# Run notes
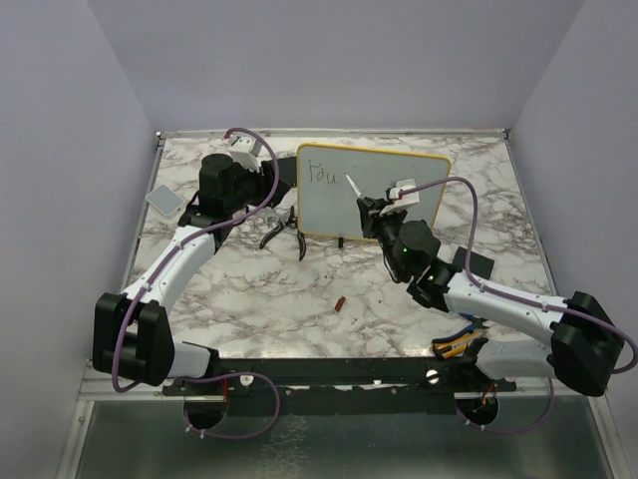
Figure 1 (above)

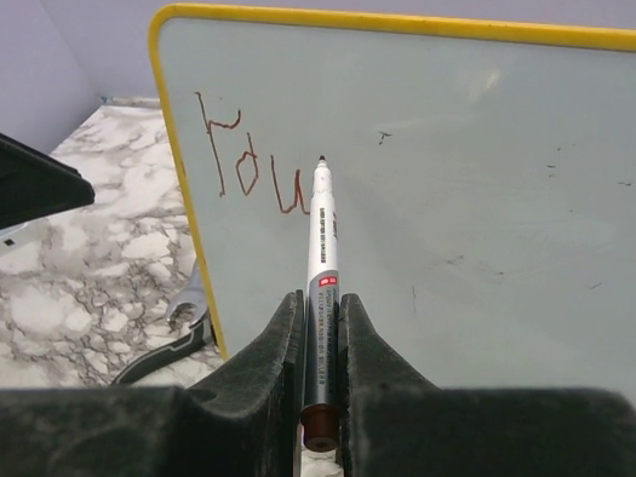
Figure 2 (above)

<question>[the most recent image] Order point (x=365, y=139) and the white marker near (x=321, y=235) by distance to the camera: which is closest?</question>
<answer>The white marker near (x=321, y=235).</answer>
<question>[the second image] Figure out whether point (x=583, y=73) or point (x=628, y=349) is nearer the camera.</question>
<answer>Point (x=583, y=73).</answer>
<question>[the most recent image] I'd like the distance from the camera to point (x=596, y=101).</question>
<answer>16.2 centimetres.</answer>
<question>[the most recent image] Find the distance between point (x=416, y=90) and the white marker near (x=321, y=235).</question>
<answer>7.8 centimetres.</answer>
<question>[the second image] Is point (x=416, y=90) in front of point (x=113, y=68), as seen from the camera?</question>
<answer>Yes.</answer>
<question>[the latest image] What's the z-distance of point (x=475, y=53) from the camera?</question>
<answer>17.6 centimetres.</answer>
